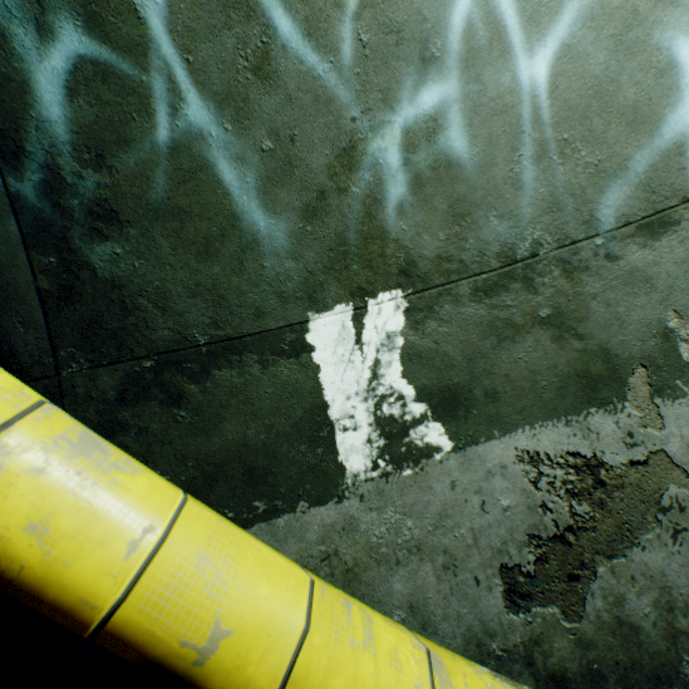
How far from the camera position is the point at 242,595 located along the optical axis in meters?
1.10

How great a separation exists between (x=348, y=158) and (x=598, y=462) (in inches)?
82.8

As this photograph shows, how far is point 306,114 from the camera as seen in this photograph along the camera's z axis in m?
2.02

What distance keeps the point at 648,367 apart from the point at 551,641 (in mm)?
1489

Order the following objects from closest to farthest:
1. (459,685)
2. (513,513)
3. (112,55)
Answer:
(459,685) → (112,55) → (513,513)

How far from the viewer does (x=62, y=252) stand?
75.2 inches

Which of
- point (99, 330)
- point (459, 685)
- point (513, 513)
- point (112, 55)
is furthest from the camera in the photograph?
point (513, 513)

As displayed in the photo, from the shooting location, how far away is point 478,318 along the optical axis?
2.34 meters

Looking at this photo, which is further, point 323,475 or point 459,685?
point 323,475

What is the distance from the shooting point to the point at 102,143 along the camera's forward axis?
182 centimetres

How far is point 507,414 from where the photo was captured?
228cm

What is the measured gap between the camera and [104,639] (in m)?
0.99

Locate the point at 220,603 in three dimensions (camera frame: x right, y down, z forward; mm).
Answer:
(-330, 681, 1065)

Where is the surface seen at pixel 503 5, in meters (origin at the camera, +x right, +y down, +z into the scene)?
(0.76, -1.62, 1.91)

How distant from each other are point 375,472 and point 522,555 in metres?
0.86

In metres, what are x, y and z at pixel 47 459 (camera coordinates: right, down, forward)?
(-0.74, 0.29, 0.98)

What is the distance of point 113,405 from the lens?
2.01 meters

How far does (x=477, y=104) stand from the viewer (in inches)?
83.4

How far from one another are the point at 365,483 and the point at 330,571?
18.2 inches

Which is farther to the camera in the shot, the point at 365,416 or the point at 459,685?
the point at 365,416

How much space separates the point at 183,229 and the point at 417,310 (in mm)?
1356

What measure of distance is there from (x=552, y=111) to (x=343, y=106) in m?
1.11

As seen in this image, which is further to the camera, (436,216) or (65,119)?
(436,216)
